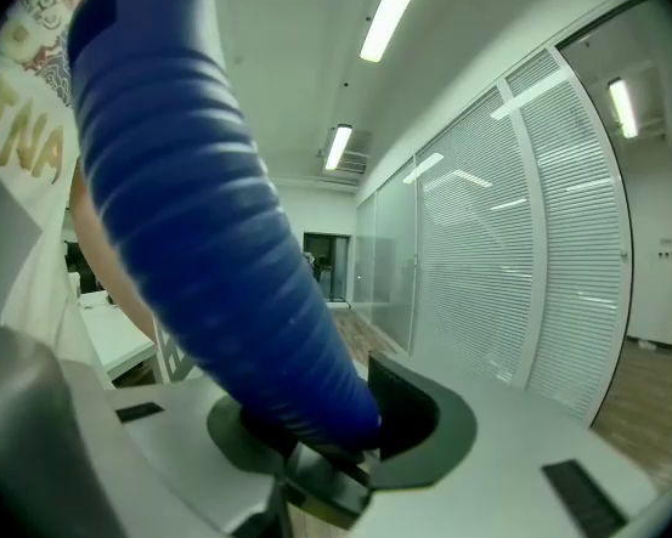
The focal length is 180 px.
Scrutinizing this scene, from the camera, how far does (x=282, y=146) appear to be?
362.3 centimetres

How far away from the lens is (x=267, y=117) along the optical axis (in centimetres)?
274.4

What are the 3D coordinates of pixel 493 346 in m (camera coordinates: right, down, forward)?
(1.076, 0.540, 0.969)

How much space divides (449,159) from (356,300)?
11.499 feet

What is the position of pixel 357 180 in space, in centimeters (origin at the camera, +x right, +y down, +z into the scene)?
(54.7, -224.8, 435.5)

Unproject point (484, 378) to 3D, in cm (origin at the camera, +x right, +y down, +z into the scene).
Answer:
(105.4, 79.2, 98.5)

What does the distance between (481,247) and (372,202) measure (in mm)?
2663

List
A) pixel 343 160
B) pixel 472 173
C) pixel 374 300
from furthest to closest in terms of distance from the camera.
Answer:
pixel 343 160, pixel 374 300, pixel 472 173

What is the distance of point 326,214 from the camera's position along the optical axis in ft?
15.543

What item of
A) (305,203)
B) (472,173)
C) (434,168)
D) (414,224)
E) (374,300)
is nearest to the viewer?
(472,173)

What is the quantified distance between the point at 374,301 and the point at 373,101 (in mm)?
3615

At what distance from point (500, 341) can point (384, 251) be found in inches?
85.53

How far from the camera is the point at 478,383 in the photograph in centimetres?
102.9

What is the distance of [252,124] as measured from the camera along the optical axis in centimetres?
286.9

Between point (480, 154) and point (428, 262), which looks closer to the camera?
point (480, 154)

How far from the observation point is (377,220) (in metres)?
3.262

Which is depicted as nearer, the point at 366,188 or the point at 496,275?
the point at 496,275

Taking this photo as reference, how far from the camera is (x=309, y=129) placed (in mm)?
3170

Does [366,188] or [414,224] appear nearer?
[414,224]

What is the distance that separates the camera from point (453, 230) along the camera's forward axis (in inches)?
56.93

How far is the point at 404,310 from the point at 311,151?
393.8 centimetres

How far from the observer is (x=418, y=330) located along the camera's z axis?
1.919 m

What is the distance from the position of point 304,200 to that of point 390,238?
9.304 feet
